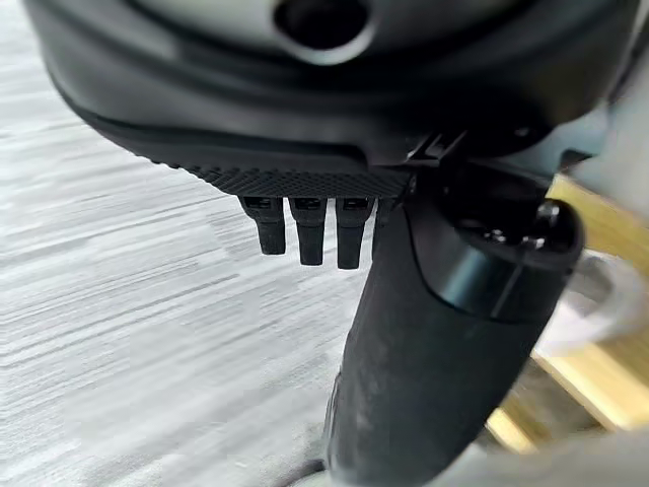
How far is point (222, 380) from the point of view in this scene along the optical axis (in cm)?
56.7

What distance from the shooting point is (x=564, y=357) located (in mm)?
355

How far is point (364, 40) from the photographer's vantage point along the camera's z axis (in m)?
0.040

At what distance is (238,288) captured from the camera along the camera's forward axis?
707 mm

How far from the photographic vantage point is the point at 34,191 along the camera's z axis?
0.879m

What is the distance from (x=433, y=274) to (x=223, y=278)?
0.729 meters

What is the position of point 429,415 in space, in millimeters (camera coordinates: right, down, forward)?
(20, 36, 69)

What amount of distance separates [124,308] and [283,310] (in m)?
0.332

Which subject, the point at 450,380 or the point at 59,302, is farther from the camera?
the point at 59,302

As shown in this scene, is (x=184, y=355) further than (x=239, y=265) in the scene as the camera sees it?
No

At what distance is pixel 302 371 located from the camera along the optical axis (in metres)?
0.591

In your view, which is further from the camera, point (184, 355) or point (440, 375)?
point (184, 355)

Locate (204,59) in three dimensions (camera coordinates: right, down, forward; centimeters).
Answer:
(-1.8, -2.7, 4.2)

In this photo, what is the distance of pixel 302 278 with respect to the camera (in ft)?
2.425

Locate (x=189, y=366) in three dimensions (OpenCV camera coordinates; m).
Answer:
(-0.283, 0.210, 0.580)

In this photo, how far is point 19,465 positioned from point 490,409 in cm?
71.6

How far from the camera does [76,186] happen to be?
0.904 metres

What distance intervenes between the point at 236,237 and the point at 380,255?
79.8cm

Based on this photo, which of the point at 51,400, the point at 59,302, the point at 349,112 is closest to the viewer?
the point at 349,112

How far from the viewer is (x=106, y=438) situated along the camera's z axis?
0.495 meters

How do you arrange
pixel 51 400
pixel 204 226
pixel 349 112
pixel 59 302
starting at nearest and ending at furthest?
pixel 349 112 < pixel 51 400 < pixel 59 302 < pixel 204 226

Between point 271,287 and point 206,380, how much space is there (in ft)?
0.760

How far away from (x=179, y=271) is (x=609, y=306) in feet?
2.580
